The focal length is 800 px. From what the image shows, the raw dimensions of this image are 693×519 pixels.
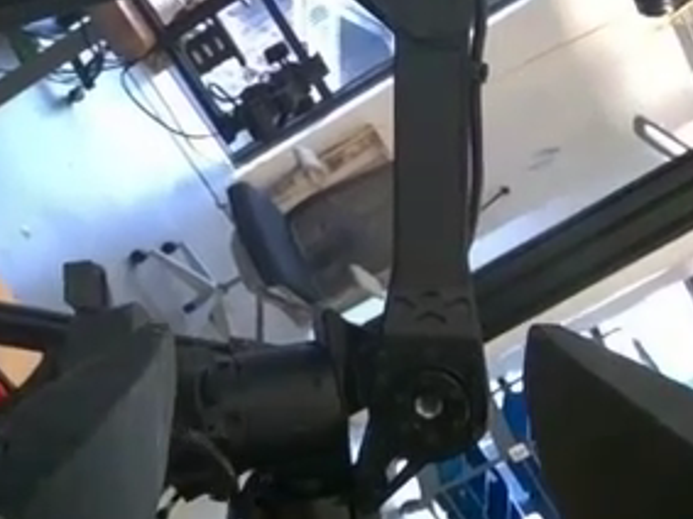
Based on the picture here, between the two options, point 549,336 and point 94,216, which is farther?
point 94,216

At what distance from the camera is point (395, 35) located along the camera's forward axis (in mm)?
375

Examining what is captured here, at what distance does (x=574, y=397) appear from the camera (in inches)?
3.70

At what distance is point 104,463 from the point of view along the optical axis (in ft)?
0.24

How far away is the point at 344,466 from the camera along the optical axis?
1.289ft

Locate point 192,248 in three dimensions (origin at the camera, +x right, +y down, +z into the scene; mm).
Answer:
(-708, -52, 3585)

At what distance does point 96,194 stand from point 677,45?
3376mm

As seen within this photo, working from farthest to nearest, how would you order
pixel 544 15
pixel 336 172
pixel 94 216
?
pixel 544 15 → pixel 336 172 → pixel 94 216

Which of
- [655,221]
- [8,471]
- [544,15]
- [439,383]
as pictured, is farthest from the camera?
[544,15]

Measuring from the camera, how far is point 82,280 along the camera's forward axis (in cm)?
41.3

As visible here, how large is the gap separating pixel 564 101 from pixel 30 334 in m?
4.46

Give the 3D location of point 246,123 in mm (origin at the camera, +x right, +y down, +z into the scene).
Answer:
(-357, -479, 2754)

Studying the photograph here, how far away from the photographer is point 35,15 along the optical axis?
0.41 meters

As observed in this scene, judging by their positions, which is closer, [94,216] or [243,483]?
[243,483]

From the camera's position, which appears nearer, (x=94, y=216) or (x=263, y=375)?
(x=263, y=375)

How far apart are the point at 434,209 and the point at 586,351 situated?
28.9 centimetres

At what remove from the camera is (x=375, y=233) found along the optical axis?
338.3 centimetres

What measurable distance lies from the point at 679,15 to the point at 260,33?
9.769 feet

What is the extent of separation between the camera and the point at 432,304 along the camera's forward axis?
383mm

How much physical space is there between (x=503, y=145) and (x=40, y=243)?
287.1 cm

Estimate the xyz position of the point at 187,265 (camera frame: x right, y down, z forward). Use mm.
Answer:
(-702, 25, 3448)

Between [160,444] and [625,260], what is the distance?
1.467 ft

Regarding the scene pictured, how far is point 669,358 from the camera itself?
5146 mm
